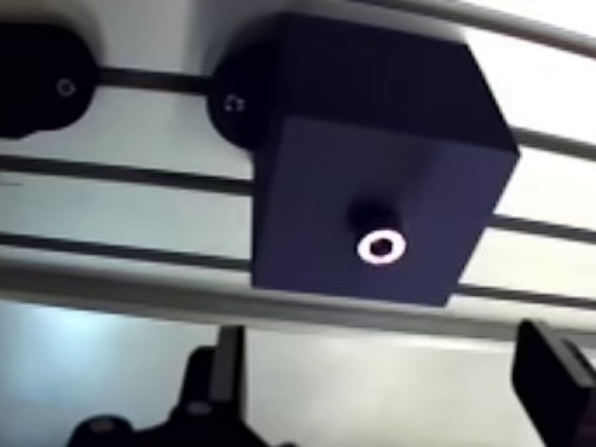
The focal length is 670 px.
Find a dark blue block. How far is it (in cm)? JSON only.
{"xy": [385, 155], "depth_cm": 19.4}
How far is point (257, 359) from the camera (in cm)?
37.1
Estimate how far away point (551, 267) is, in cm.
32.9
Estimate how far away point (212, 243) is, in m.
0.320
